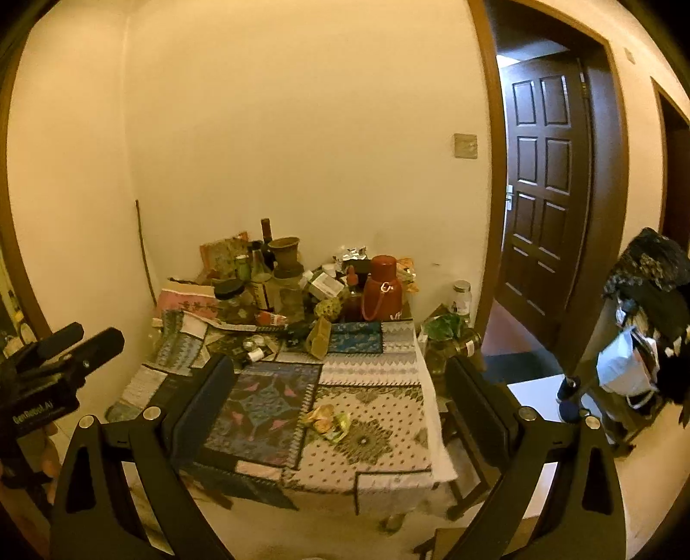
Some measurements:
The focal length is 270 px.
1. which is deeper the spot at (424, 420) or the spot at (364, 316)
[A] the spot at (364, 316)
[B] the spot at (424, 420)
[A] the spot at (364, 316)
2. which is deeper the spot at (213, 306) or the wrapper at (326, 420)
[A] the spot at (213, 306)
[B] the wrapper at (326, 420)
[A] the spot at (213, 306)
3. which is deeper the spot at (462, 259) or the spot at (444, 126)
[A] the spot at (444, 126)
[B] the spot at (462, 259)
[B] the spot at (462, 259)
